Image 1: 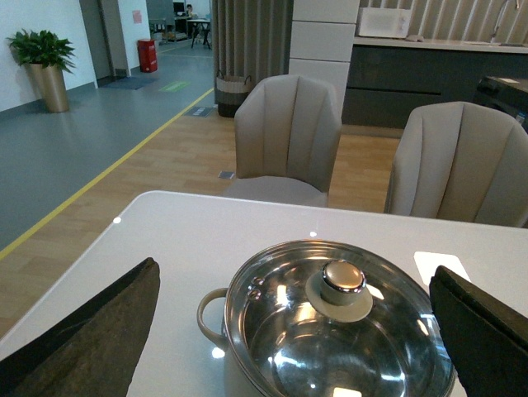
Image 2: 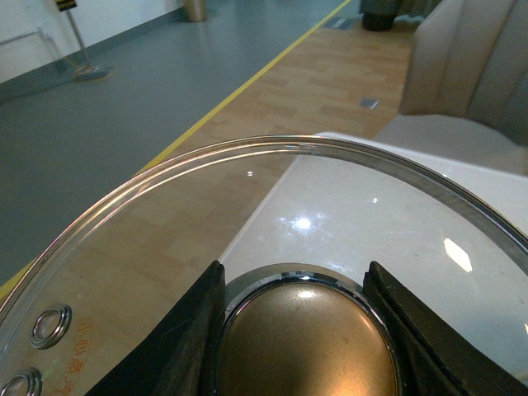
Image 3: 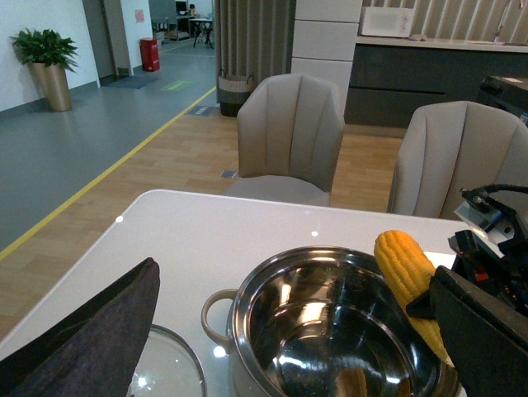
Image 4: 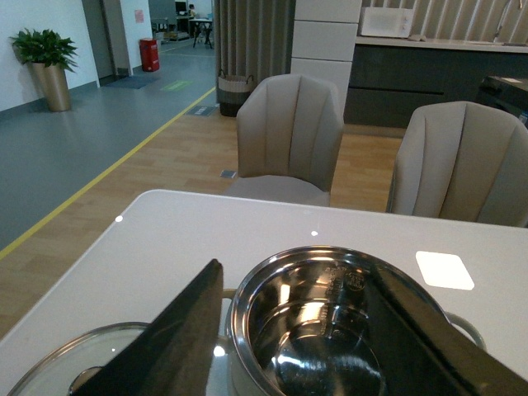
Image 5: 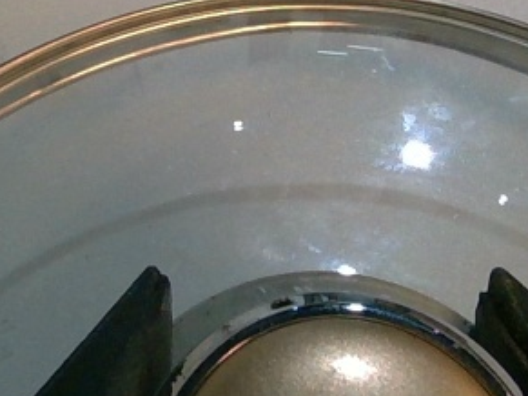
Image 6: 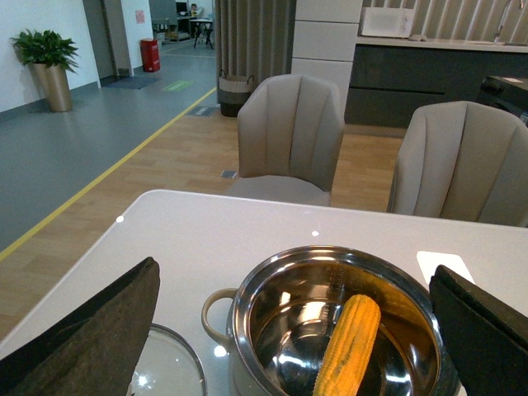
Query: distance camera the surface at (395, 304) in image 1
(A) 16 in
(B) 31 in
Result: A
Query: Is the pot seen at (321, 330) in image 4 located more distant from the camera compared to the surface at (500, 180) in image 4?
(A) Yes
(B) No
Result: B
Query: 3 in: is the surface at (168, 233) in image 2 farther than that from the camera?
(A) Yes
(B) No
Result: A
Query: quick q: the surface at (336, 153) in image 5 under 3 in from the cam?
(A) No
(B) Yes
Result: A
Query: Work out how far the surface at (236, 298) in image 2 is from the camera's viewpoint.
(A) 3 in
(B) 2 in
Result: A
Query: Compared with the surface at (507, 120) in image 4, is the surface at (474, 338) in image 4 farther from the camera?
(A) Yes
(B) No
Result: B
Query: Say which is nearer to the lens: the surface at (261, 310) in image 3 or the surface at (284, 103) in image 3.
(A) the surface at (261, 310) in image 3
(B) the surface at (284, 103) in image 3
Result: A
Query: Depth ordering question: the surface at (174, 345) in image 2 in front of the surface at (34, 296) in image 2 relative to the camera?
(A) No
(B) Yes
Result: B
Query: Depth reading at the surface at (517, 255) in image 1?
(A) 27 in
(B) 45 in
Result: A
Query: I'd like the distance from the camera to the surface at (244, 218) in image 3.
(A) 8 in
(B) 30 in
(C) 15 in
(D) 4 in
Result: B
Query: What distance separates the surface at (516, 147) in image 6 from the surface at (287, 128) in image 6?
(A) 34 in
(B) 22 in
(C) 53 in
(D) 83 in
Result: A
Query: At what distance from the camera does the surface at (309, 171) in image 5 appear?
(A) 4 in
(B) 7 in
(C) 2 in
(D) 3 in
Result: B
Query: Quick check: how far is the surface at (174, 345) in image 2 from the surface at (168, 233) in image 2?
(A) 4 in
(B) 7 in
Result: A
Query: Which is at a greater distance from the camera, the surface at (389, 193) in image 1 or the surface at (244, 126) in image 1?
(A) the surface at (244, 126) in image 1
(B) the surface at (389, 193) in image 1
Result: A
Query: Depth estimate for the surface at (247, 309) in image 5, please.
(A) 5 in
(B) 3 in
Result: B
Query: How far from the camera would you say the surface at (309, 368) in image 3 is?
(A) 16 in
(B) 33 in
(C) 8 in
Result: A
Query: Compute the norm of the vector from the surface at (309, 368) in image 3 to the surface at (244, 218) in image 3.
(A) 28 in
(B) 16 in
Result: B
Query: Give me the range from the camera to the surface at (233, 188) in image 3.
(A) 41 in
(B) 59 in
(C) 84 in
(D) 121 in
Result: B
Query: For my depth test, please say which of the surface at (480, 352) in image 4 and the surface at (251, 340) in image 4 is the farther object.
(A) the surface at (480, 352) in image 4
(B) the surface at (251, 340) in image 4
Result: B
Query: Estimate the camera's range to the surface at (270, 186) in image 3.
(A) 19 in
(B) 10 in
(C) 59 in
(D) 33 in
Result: C
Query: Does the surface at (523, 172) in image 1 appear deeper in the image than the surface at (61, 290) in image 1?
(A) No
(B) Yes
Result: B
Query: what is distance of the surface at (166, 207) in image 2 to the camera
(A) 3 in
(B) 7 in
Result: B
